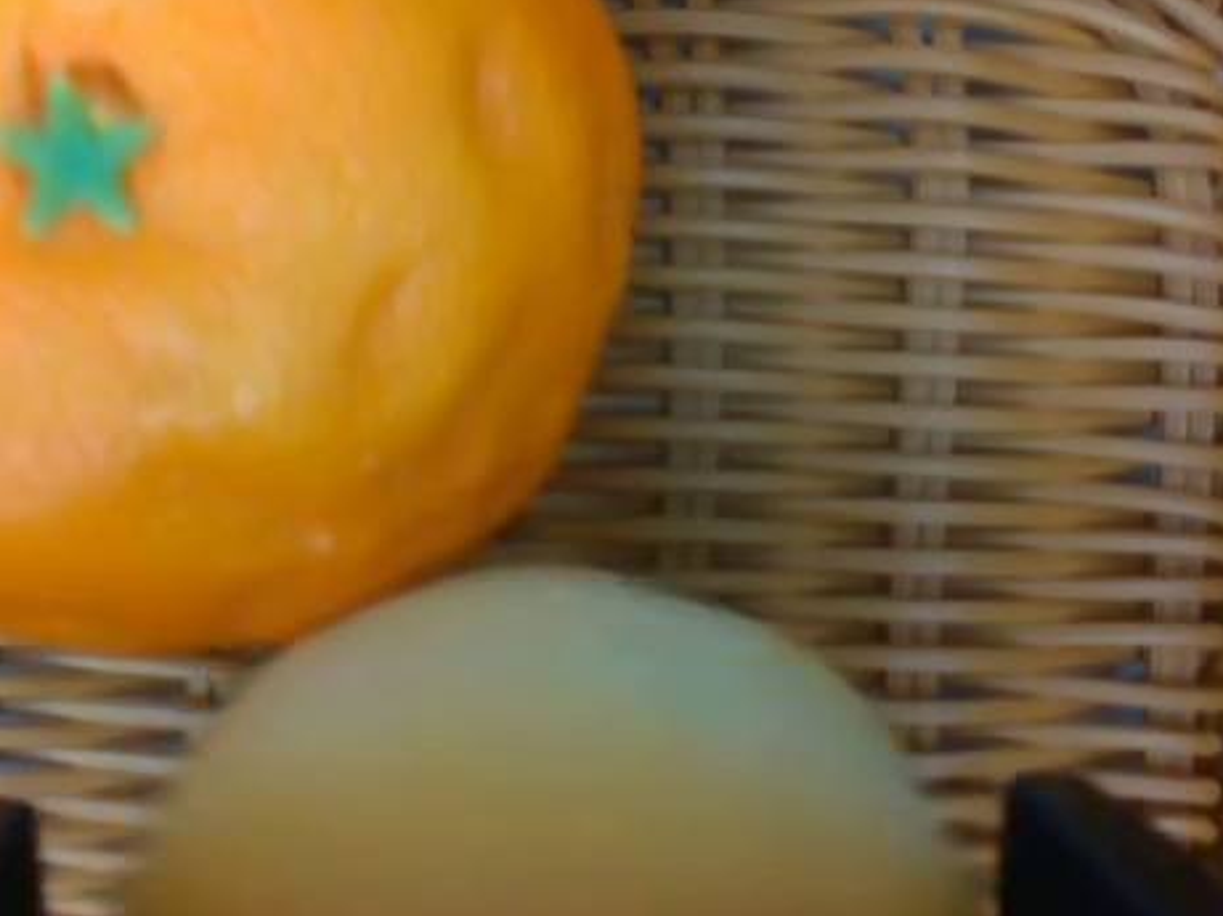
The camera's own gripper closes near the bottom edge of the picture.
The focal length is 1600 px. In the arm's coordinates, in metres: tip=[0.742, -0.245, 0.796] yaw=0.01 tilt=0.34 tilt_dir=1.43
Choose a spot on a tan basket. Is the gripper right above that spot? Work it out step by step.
Tan basket: pixel (890, 298)
Where the gripper would land: (483, 735)
Error right in the picture ≈ 0.042 m
Error up in the picture ≈ 0.046 m
Picture right, in the arm's axes = (cos(yaw), sin(yaw)) = (cos(0.01), sin(0.01)) = (1.000, 0.010)
Picture up, in the arm's axes = (-sin(yaw), cos(yaw)) = (-0.010, 1.000)
Move = error right * picture right + error up * picture up = 0.042 * (1.000, 0.010) + 0.046 * (-0.010, 1.000) = (0.042, 0.046) m
Goal = tip + move = (0.742, -0.245) + (0.042, 0.046) = (0.784, -0.199) m
Distance to move = sqrt(0.042^2 + 0.046^2) = 0.062 m
Lined up (within 0.02 m)? 0.062 >= 0.02, so no
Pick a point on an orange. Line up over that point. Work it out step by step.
Orange: pixel (149, 216)
Where the gripper would land: (483, 735)
Error right in the picture ≈ -0.027 m
Error up in the picture ≈ 0.048 m
Picture right, in the arm's axes = (cos(yaw), sin(yaw)) = (cos(0.01), sin(0.01)) = (1.000, 0.010)
Picture up, in the arm's axes = (-sin(yaw), cos(yaw)) = (-0.010, 1.000)
Move = error right * picture right + error up * picture up = -0.027 * (1.000, 0.010) + 0.048 * (-0.010, 1.000) = (-0.027, 0.048) m
Goal = tip + move = (0.742, -0.245) + (-0.027, 0.048) = (0.715, -0.197) m
Distance to move = sqrt((-0.027)^2 + 0.048^2) = 0.055 m
Lined up already (within 0.02 m)? 0.055 >= 0.02, so no
